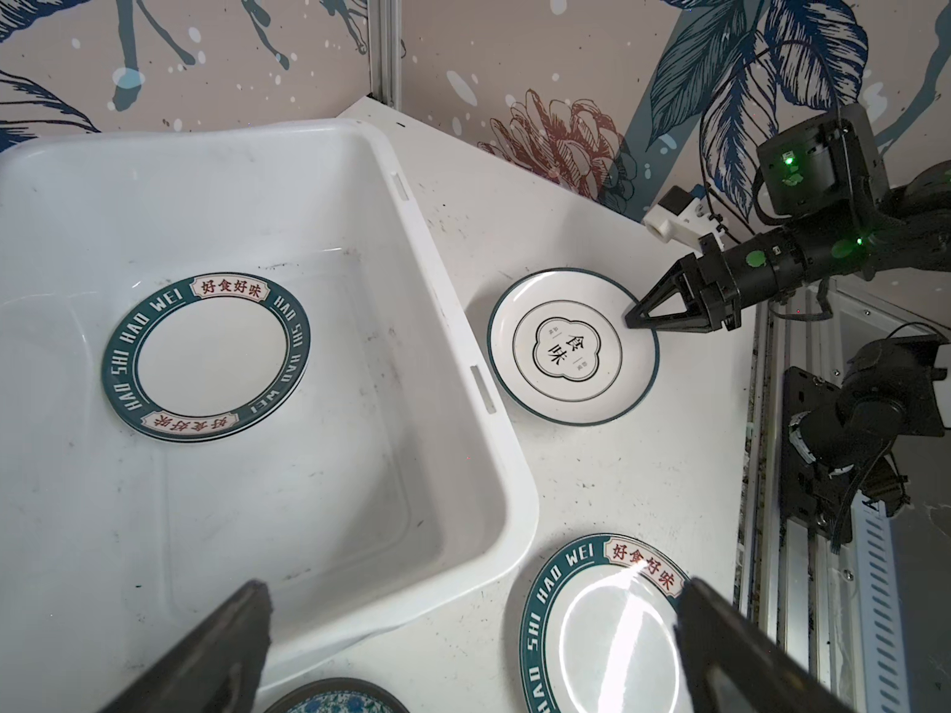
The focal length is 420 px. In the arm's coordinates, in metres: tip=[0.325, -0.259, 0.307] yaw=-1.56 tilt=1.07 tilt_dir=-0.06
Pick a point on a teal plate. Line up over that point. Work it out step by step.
Teal plate: pixel (333, 709)
Going straight down, the gripper lands at: (422, 648)
Error right in the picture: about -0.062 m
Error up in the picture: about -0.034 m
Picture right, in the arm's axes = (cos(yaw), sin(yaw)) = (cos(-1.56), sin(-1.56)) = (0.011, -1.000)
Picture up, in the arm's axes = (-sin(yaw), cos(yaw)) = (1.000, 0.011)
Move = error right * picture right + error up * picture up = -0.062 * (0.011, -1.000) + (-0.034) * (1.000, 0.011) = (-0.035, 0.062) m
Target = tip + move = (0.325, -0.259) + (-0.035, 0.062) = (0.290, -0.197) m
Length of the move = sqrt((-0.035)^2 + 0.062^2) = 0.071 m
Lined up before the move (within 0.02 m)? 0.071 >= 0.02, so no
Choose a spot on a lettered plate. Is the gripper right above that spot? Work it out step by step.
Lettered plate: pixel (575, 365)
Going straight down, the gripper lands at: (422, 648)
Error right in the picture: about 0.159 m
Error up in the picture: about 0.251 m
Picture right, in the arm's axes = (cos(yaw), sin(yaw)) = (cos(-1.56), sin(-1.56)) = (0.011, -1.000)
Picture up, in the arm's axes = (-sin(yaw), cos(yaw)) = (1.000, 0.011)
Move = error right * picture right + error up * picture up = 0.159 * (0.011, -1.000) + 0.251 * (1.000, 0.011) = (0.253, -0.156) m
Target = tip + move = (0.325, -0.259) + (0.253, -0.156) = (0.578, -0.415) m
Length of the move = sqrt(0.253^2 + (-0.156)^2) = 0.297 m
Lined up (within 0.02 m)? 0.297 >= 0.02, so no
